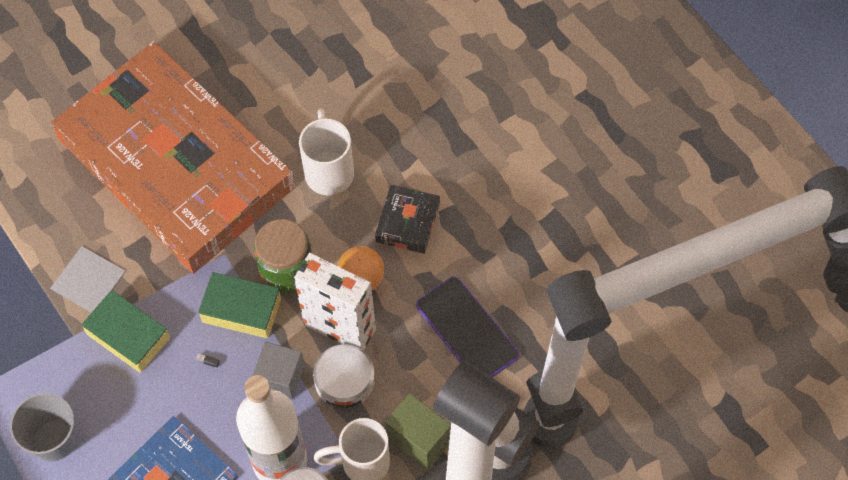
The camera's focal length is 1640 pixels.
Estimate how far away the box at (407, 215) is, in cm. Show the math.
Real size ≈ 9.0 cm
Opposite edges: (399, 247), (415, 190)
Size in pixels = √((415 − 399)² + (247 − 190)²) = 59 px
Distance = focal length × real size ÷ size in pixels = 1640 × 9.0 ÷ 59 = 250.2 cm
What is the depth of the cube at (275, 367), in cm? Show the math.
Real size ≈ 6.2 cm
Opposite edges: (257, 361), (299, 376)
Size in pixels = √((299 − 257)² + (376 − 361)²) = 45 px
Distance = focal length × real size ÷ size in pixels = 1640 × 6.2 ÷ 45 = 226.0 cm
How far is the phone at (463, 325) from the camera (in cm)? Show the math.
Real size ≈ 15.4 cm
Opposite edges: (434, 289), (500, 370)
Size in pixels = √((500 − 434)² + (370 − 289)²) = 104 px
Distance = focal length × real size ÷ size in pixels = 1640 × 15.4 ÷ 104 = 242.8 cm
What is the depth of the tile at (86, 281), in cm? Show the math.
Real size ≈ 7.7 cm
Opposite edges: (72, 301), (103, 258)
Size in pixels = √((103 − 72)² + (301 − 258)²) = 53 px
Distance = focal length × real size ÷ size in pixels = 1640 × 7.7 ÷ 53 = 238.3 cm
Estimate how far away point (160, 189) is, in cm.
237.8
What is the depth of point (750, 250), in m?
1.977
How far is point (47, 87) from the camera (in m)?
2.516
